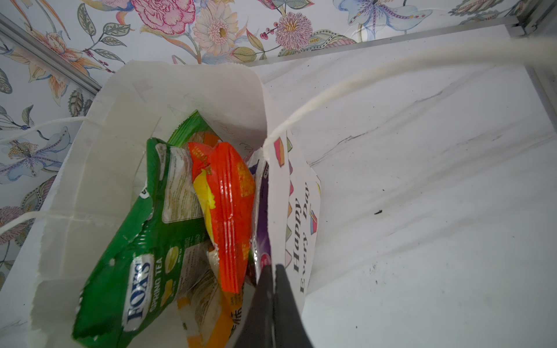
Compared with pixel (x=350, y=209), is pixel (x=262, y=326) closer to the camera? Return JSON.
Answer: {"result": true}
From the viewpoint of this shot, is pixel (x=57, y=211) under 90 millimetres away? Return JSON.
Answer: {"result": false}
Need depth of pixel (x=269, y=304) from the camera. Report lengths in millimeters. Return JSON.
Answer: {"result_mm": 71}
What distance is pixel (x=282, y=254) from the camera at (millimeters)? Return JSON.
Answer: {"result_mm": 115}
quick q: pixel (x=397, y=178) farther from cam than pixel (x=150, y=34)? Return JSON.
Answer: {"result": false}
